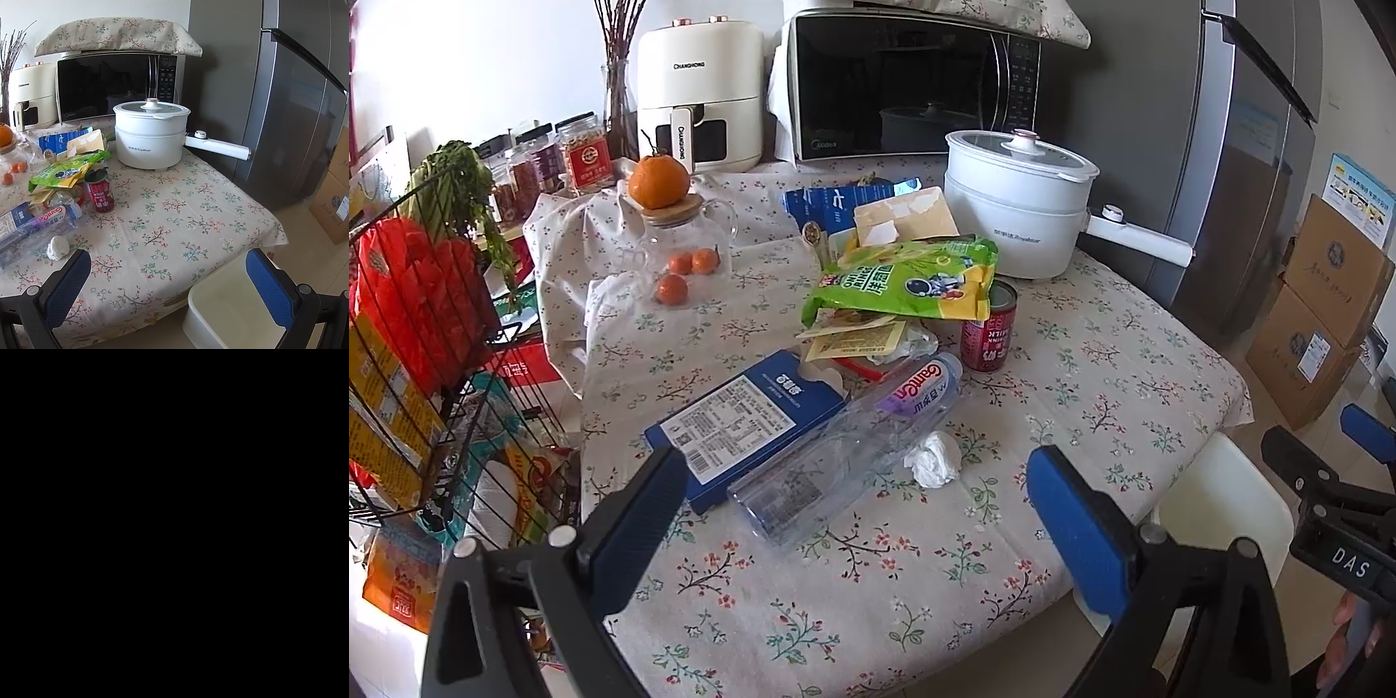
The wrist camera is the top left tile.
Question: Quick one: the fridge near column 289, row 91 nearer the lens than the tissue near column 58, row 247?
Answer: No

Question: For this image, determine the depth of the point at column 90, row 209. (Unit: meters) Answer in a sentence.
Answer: Looking through the camera, the point at column 90, row 209 is about 0.391 m away.

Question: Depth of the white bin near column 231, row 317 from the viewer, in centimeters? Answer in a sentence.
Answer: Looking through the camera, the white bin near column 231, row 317 is about 32.4 cm away.

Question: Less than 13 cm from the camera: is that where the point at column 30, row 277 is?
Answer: No

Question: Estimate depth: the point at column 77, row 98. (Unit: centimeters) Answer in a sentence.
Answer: The range from the camera to the point at column 77, row 98 is 56.2 cm.

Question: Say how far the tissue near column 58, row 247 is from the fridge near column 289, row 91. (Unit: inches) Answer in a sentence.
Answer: The estimated distance from the fridge near column 289, row 91 to the tissue near column 58, row 247 is 30.4 in.

